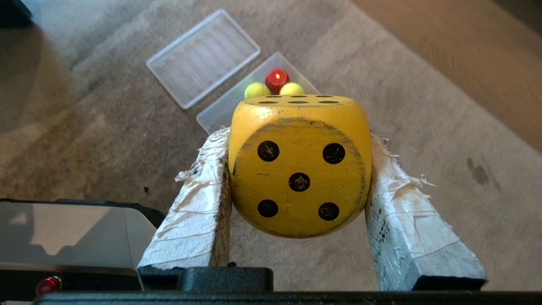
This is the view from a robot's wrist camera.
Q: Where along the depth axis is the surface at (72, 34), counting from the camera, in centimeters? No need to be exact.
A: 78 centimeters
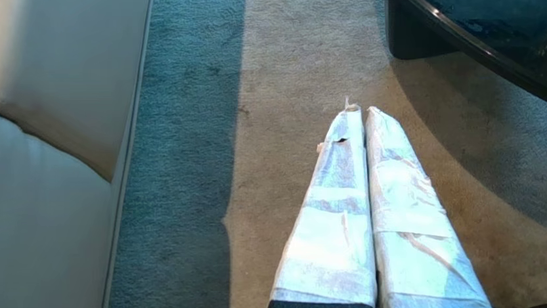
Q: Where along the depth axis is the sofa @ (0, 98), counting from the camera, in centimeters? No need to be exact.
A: 39 centimeters
